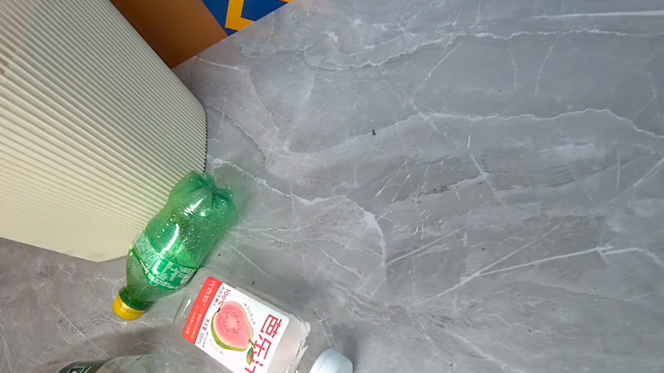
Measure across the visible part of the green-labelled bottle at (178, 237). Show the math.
Real size: about 16.0 cm
Edges: (118, 315), (217, 187)
Size in pixels = sqrt((217 - 118)^2 + (315 - 187)^2) = 162 px
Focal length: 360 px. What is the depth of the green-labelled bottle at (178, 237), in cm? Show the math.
Depth = focal length * real size / size in pixels = 360 * 16.0 / 162 = 35.6 cm
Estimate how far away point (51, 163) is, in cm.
29.6
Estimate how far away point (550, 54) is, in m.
0.311
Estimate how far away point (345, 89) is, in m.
0.391
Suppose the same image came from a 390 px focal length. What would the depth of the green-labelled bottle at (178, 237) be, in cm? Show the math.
Depth = focal length * real size / size in pixels = 390 * 16.0 / 162 = 38.5 cm
